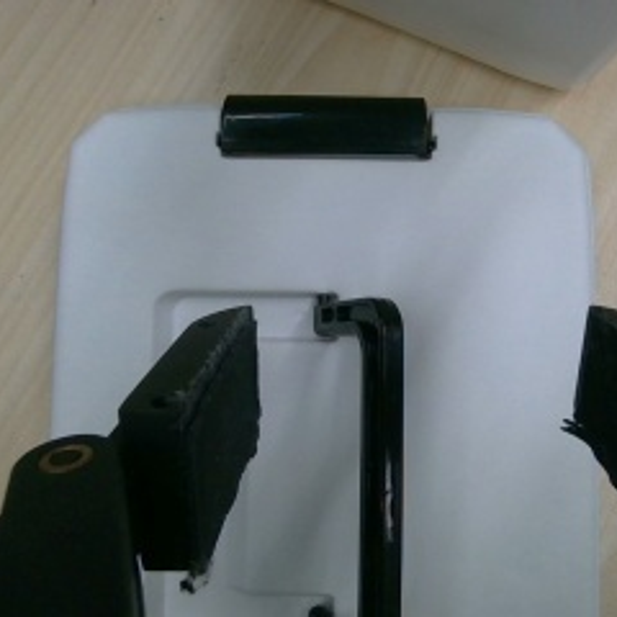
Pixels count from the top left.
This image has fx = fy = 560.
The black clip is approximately 2.0 cm in width.
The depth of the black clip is 18.1 cm.
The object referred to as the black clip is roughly 6.9 cm long.
